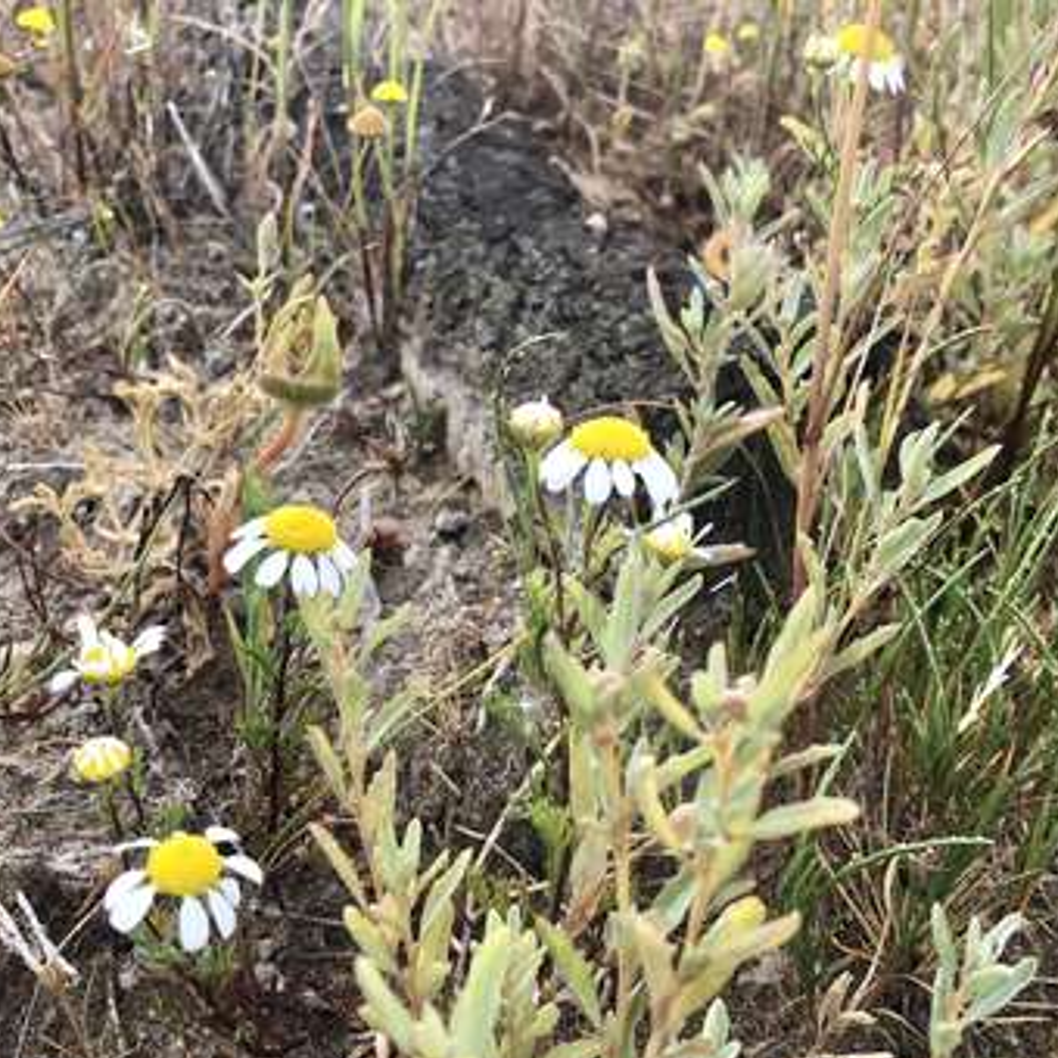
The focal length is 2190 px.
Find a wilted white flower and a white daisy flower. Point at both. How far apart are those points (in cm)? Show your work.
Wilted white flower: pixel (104, 655), depth ≈ 38.5 cm
White daisy flower: pixel (185, 882), depth ≈ 34.7 cm
Offset in the image plane ≈ 4.1 cm
Depth offset = 38.5 - 34.7 = 3.8 cm
Total distance = √(offset in the image plane² + depth offset²) = √(4.1² + 3.8²) = 5.6 cm
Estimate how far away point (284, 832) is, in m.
0.40
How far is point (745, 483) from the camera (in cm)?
45.3
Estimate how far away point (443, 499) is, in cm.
48.2
